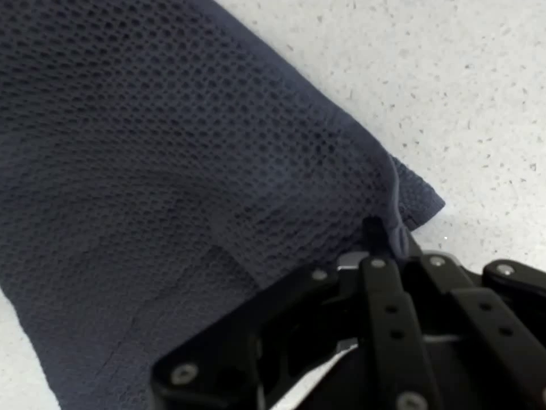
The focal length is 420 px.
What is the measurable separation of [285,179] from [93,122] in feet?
0.312

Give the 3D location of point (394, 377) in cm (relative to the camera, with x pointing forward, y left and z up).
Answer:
(7.4, -2.2, -3.1)

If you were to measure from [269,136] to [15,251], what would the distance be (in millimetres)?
148

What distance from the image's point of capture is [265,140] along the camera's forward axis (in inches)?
7.43

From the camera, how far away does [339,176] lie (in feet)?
0.607

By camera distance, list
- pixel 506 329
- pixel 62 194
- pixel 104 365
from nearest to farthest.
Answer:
pixel 506 329 → pixel 62 194 → pixel 104 365

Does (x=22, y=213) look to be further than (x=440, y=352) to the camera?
Yes

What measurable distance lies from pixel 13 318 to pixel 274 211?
194mm

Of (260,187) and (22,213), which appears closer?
(260,187)

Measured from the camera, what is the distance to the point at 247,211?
0.203 m

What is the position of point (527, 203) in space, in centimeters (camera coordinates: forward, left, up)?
(19.3, -12.4, 0.1)

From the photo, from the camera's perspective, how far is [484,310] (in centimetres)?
9.2

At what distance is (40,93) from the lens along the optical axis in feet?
0.657

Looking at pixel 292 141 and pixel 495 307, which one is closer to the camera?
pixel 495 307

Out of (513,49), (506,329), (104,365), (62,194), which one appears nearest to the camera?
(506,329)

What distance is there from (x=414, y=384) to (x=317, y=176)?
0.124 m

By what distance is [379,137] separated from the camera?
191mm

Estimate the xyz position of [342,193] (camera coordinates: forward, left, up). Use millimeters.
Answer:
(185, -32, 5)

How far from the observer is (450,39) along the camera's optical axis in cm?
16.9

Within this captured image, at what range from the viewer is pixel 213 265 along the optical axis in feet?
0.728

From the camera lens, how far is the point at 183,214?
0.711 ft

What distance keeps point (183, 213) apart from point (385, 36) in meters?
0.128

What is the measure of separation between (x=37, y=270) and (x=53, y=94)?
0.309ft
